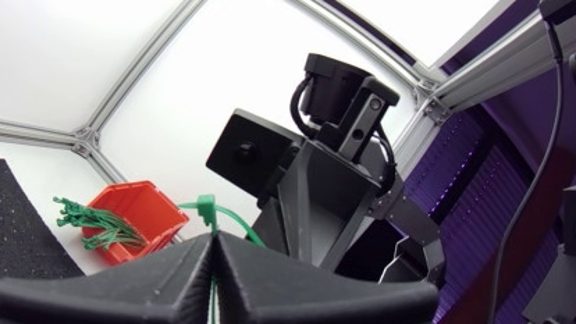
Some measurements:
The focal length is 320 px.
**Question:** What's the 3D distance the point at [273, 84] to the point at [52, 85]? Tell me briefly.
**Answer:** It comes to 0.578 m.

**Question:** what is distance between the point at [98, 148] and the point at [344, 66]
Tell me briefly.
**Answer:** The distance is about 0.841 m.

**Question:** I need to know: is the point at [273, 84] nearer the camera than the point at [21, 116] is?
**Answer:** No.

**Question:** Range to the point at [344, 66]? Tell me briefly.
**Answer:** Estimated at 0.242 m.

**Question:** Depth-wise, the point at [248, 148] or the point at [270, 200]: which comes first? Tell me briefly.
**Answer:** The point at [270, 200].

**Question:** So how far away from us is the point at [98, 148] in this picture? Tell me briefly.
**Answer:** Its depth is about 0.820 m.

